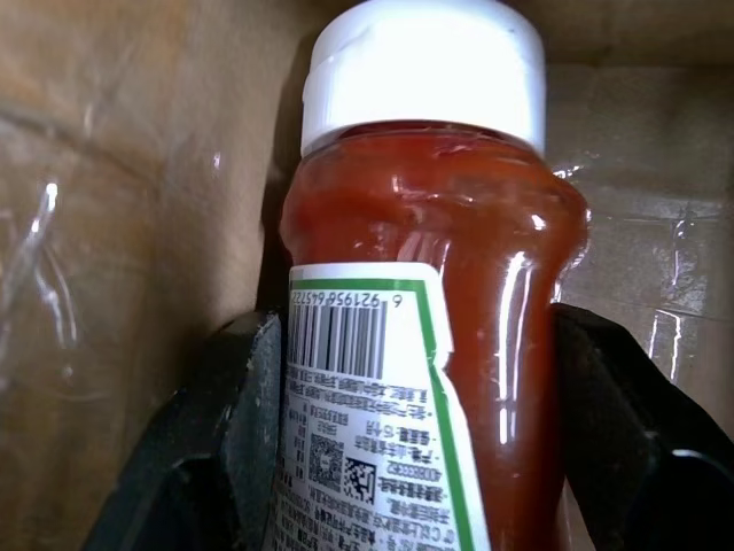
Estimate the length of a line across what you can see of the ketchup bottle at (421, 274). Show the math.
Actual size ≈ 4.7 cm
Edges: (291, 271), (555, 279)
Apparent size = √((555 - 291)² + (279 - 271)²) = 264 px
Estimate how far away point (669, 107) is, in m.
0.11
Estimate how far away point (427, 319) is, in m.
0.07
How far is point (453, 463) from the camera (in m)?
0.07
